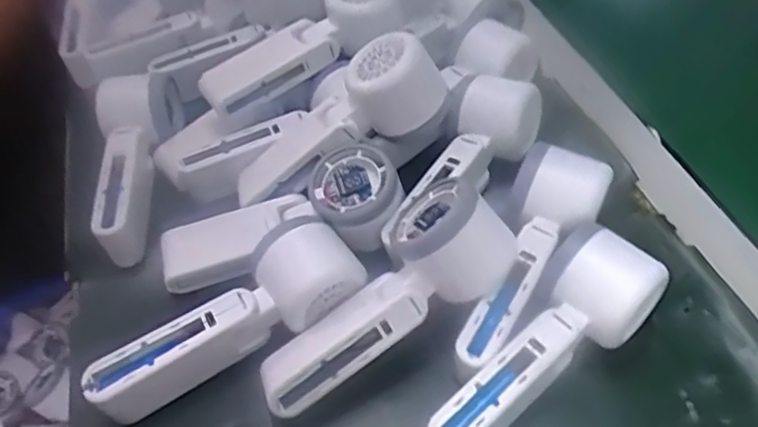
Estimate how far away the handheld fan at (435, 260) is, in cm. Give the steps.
Edge pixels: (276, 415), (488, 203)
Actual size ~ 17.2 cm
Apparent size = sqrt((488 - 276)**2 + (415 - 203)**2) = 300 px
Focal length ~ 640 px
Depth = focal length * actual size / apparent size = 640 * 17.2 / 300 = 36.7 cm
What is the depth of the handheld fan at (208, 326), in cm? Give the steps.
Edge pixels: (103, 413), (341, 240)
Actual size ~ 17.7 cm
Apparent size = sqrt((341 - 103)**2 + (413 - 240)**2) = 294 px
Depth = focal length * actual size / apparent size = 640 * 17.7 / 294 = 38.5 cm
